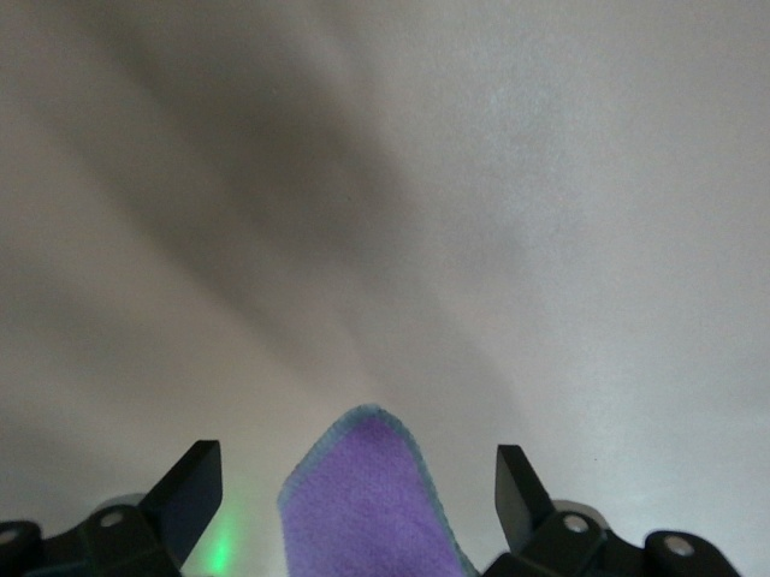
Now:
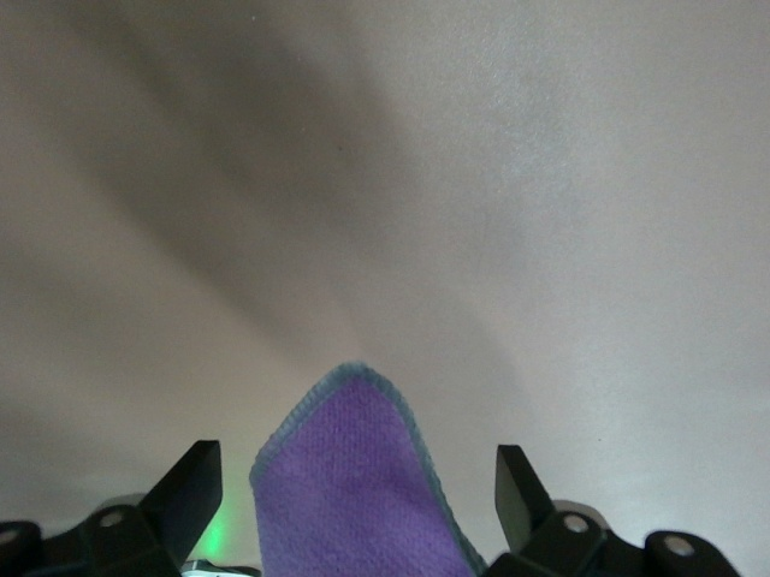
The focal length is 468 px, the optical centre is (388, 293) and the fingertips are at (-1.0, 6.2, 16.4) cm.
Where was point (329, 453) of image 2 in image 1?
[347, 482]
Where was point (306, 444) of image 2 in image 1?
[327, 473]
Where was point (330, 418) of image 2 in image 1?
[348, 452]
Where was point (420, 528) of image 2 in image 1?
[426, 547]
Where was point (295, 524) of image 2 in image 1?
[318, 544]
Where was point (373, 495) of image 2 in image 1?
[385, 518]
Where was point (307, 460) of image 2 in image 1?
[328, 488]
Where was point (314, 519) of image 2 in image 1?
[335, 540]
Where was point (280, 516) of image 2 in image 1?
[305, 536]
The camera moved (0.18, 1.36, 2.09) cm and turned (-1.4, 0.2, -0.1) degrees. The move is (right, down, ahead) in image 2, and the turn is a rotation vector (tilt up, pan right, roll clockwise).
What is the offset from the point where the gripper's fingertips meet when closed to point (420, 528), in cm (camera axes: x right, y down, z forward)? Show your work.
Same point in image 1: (426, 547)
Lens distortion: small
Without the rotation = (426, 547) rotated by (1.4, -0.2, 0.1) degrees = (423, 532)
Disparity in y = 532 − 528 = 4 px, too small to triangulate
Depth by eye ≈ 14.5 cm
Right of the camera = (x − centre x) × depth / focal length = (420 − 388) × 14.5 / 468 = 1.0 cm
Down from the camera = (y − centre y) × depth / focal length = (528 − 293) × 14.5 / 468 = 7.3 cm
Offset = (right, down, depth) − fingertips = (1.0, 7.3, 14.5) − (-1.0, 6.2, 16.4) = (2.0, 1.1, -1.9) cm
Between the fingers? maybe
